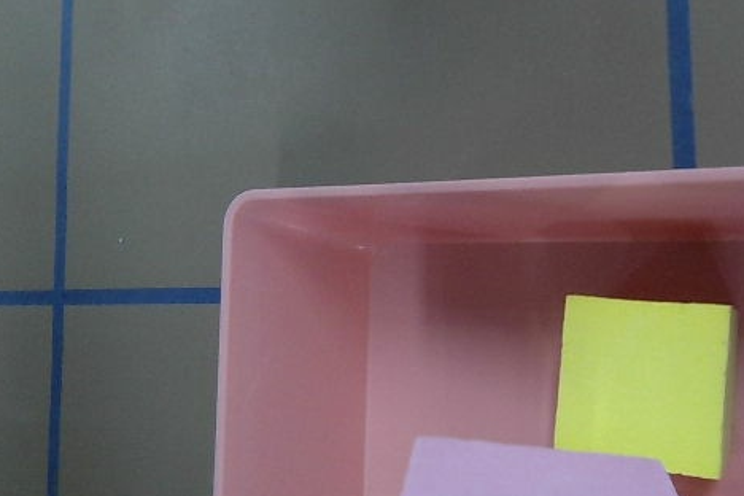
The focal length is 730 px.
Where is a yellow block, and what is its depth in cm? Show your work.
Pixel: (644, 377)
Edges: (561, 378), (729, 392)
Size in pixels = sqrt((729 - 561)^2 + (392 - 378)^2) = 169 px
Actual size ≈ 6.1 cm
Depth = focal length * actual size / size in pixels = 730 * 6.1 / 169 = 26.3 cm
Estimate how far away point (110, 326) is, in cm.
46.3
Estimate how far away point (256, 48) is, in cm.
42.6
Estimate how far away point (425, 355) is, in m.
0.372
